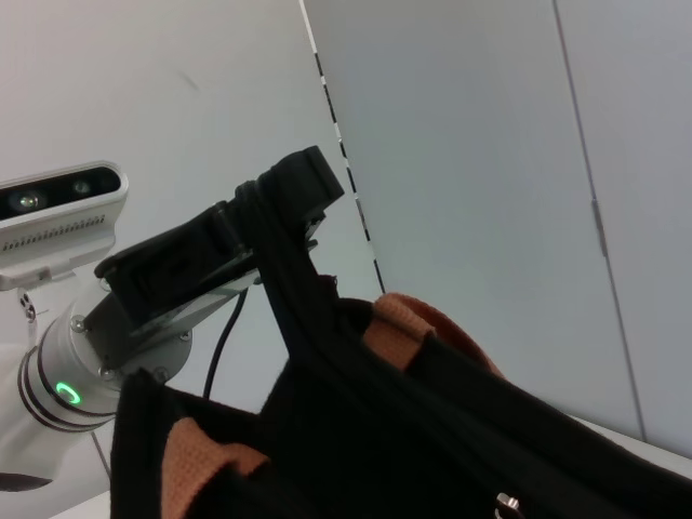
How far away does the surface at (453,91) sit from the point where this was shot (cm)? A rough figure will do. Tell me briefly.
Approximately 70 centimetres.
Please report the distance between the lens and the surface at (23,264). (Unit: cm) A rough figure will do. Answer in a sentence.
That's 29 centimetres.
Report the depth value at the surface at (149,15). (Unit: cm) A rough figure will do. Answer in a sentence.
It's 79 centimetres away.
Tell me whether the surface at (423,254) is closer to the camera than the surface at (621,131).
no
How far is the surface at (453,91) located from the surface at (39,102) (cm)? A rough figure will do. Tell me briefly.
46 centimetres or so.
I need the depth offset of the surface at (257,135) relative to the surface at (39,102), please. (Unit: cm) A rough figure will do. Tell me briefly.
Around 12 centimetres deeper.
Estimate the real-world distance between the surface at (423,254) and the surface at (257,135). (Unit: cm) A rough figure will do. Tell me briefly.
Looks like 27 centimetres.
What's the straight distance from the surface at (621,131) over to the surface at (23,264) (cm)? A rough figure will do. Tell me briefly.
Just about 45 centimetres.
